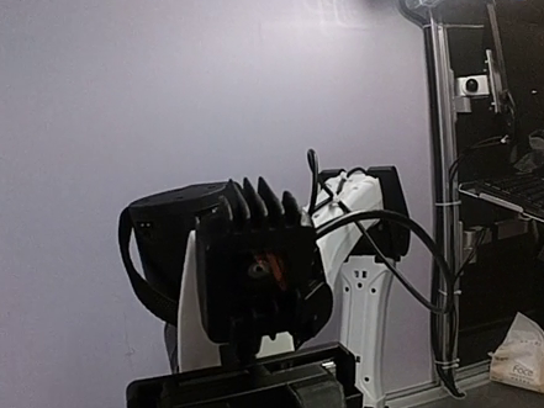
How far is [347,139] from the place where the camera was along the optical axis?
666 millimetres

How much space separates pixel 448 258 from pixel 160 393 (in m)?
0.649

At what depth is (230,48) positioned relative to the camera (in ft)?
2.074

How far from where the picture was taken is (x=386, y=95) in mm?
669

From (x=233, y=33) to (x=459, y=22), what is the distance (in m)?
0.392

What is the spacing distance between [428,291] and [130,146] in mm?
571

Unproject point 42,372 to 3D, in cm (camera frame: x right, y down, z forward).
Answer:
(-41.8, 28.5, 62.6)

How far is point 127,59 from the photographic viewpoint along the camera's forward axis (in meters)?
0.612

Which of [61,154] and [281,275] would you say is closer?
[281,275]

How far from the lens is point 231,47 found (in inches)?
24.87

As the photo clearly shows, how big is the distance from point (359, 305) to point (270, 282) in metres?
0.379

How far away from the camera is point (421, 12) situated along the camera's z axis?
0.645 metres

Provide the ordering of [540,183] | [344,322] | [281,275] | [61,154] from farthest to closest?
[540,183] → [61,154] → [344,322] → [281,275]

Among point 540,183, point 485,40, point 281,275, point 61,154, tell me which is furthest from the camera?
point 540,183

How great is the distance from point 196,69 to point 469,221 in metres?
0.532

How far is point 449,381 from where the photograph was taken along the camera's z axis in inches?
27.34

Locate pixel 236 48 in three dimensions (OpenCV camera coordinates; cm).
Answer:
(-6.1, -24.6, 63.2)

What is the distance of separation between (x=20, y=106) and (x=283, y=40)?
0.442m

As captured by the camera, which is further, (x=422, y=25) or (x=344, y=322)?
(x=422, y=25)

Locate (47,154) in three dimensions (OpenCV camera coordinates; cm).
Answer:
(-36.3, -8.4, 60.7)

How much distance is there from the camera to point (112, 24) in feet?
1.982

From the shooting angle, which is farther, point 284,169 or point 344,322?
point 284,169

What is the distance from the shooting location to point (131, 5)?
1.987 feet
